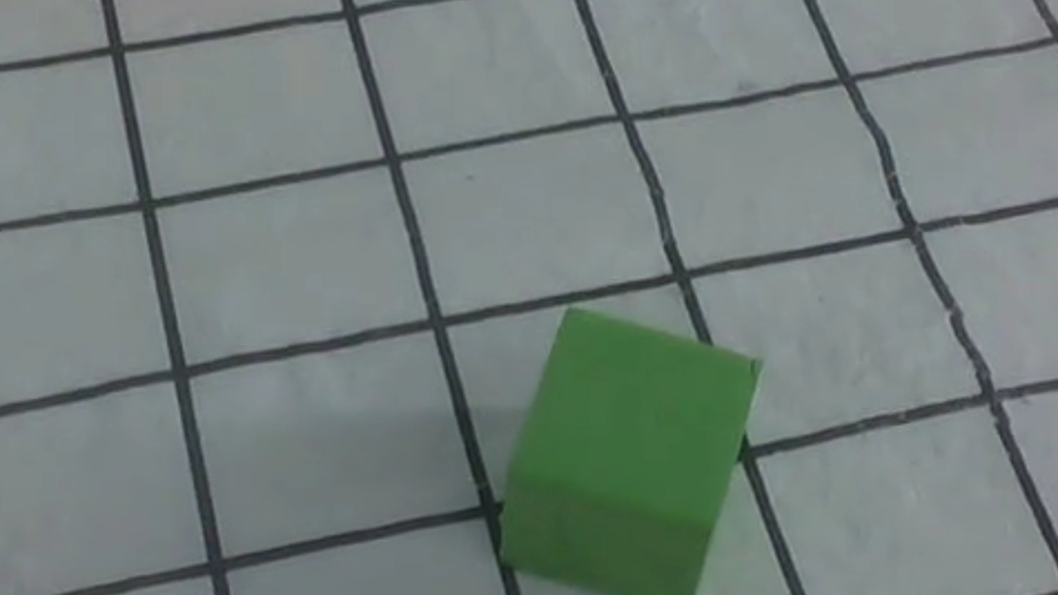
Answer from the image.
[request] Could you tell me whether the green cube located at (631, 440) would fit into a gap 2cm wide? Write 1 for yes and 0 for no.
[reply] 0
